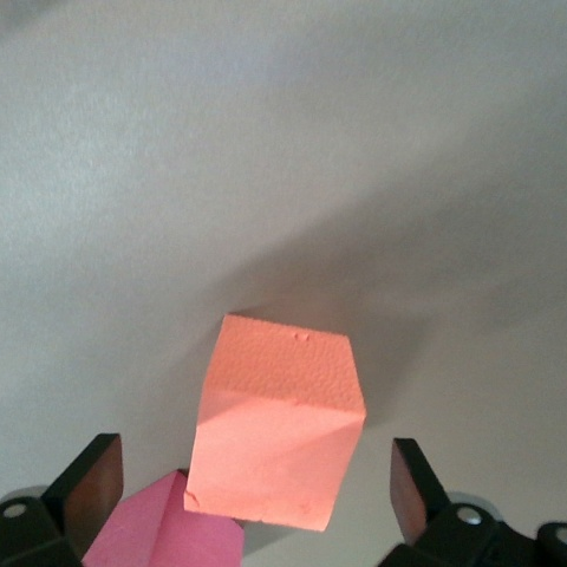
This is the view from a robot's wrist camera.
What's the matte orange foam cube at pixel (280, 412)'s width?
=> 58 millimetres.
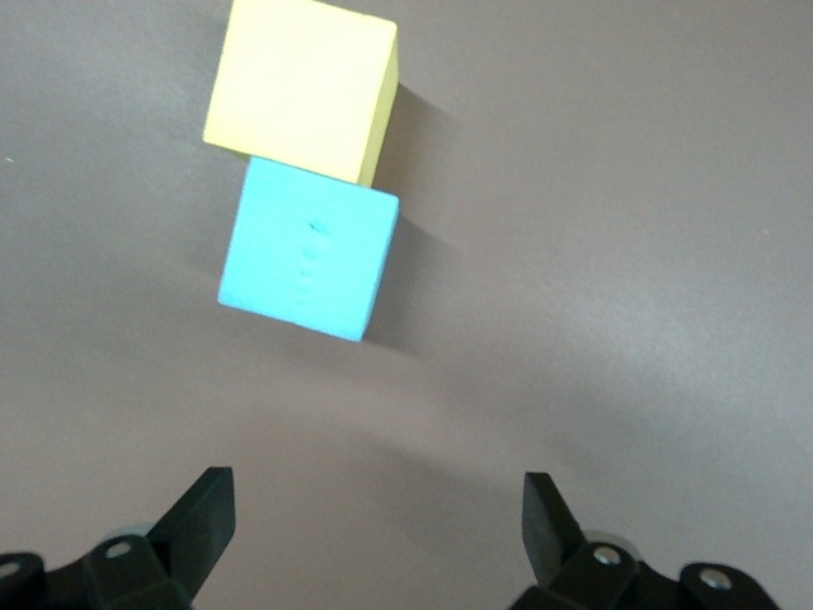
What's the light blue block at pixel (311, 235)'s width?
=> 59 millimetres.
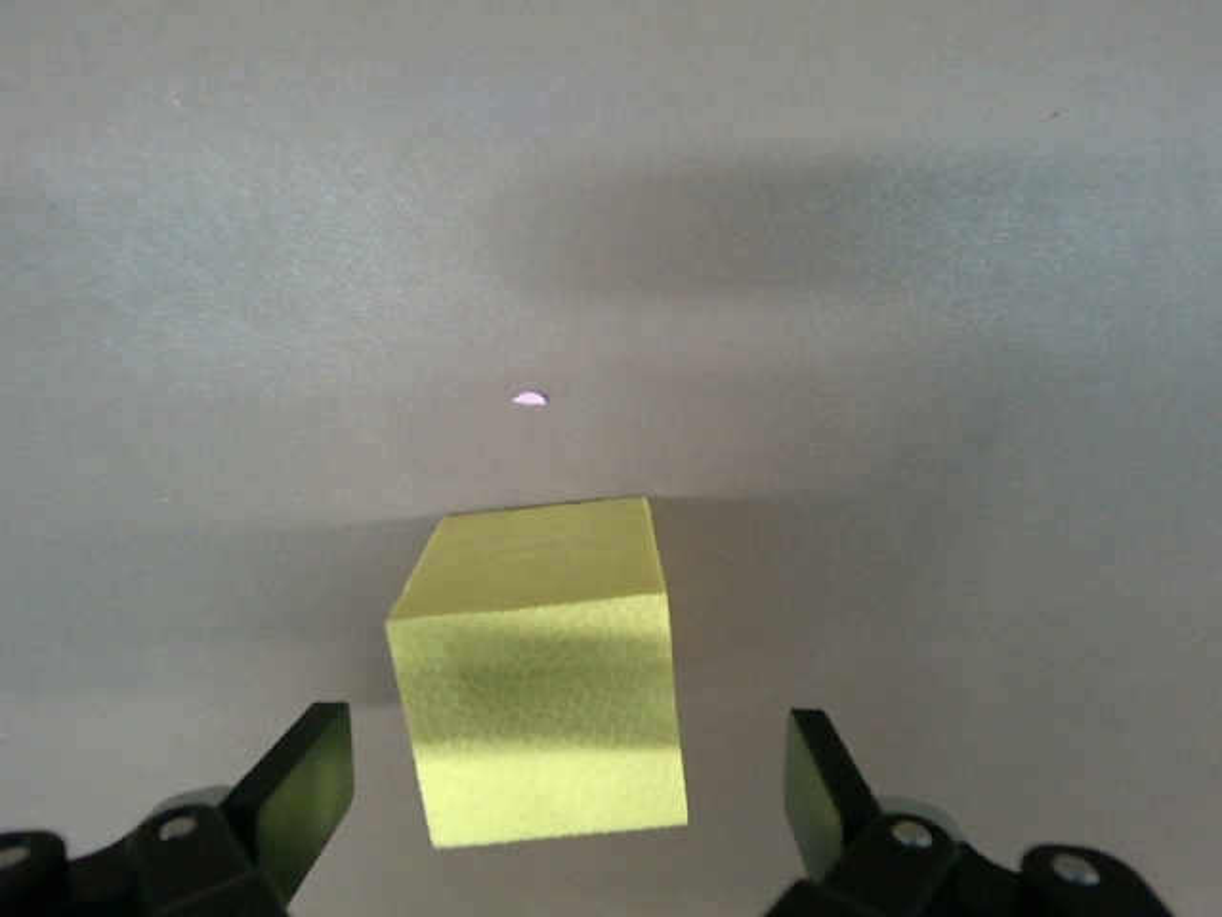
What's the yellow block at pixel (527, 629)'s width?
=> 59 millimetres.
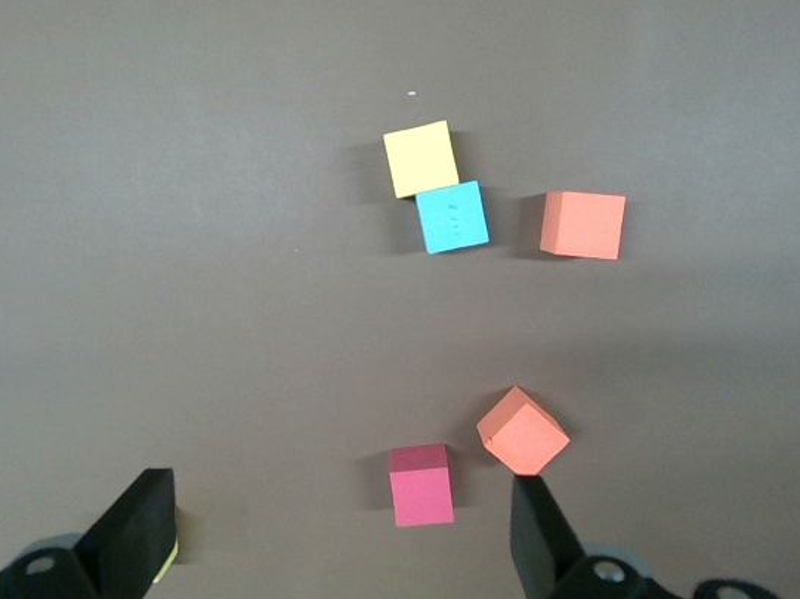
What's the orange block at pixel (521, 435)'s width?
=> 74 millimetres.
